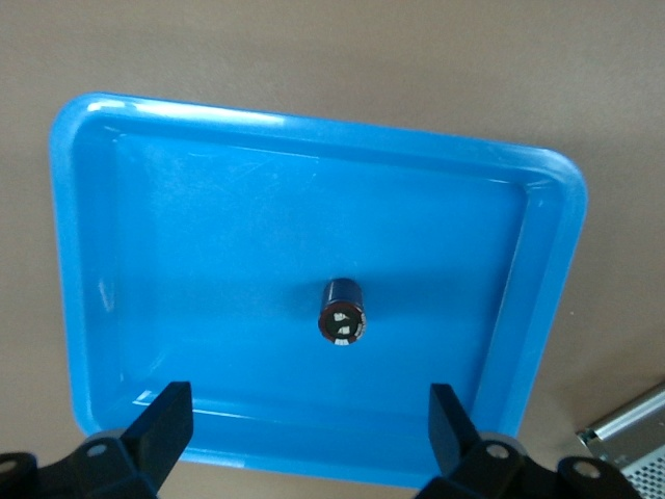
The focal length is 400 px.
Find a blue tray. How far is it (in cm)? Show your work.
Location: (209, 222)
Endpoints: (60, 266), (549, 325)
Size in the image = √((549 - 60)² + (325 - 266)²) = 493 px
Physical size ≈ 33.2 cm
Distance from the camera = focal length × physical size / size in the image = 400 × 33.2 / 493 = 26.9 cm
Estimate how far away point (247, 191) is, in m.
0.279
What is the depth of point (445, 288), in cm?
29.7
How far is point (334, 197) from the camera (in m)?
0.279
